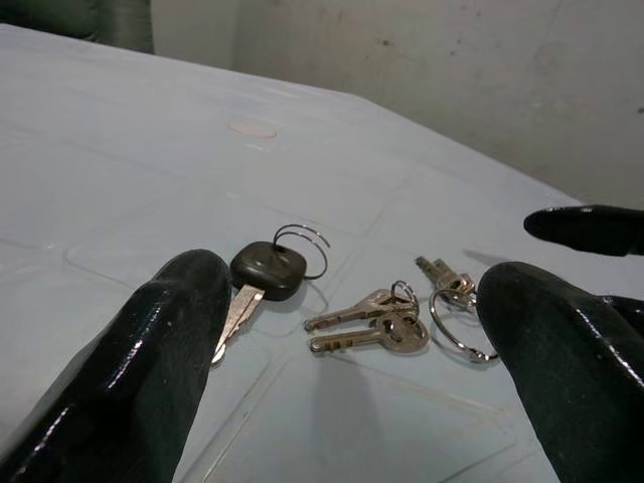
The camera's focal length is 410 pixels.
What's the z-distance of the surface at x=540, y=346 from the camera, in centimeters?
~7.7 cm
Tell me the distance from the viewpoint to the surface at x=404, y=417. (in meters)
~0.146 m
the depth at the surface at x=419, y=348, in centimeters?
~17.9 cm
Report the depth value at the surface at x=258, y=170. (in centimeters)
~31.9 cm
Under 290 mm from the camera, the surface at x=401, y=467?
yes
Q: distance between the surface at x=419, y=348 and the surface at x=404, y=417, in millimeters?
~39 mm
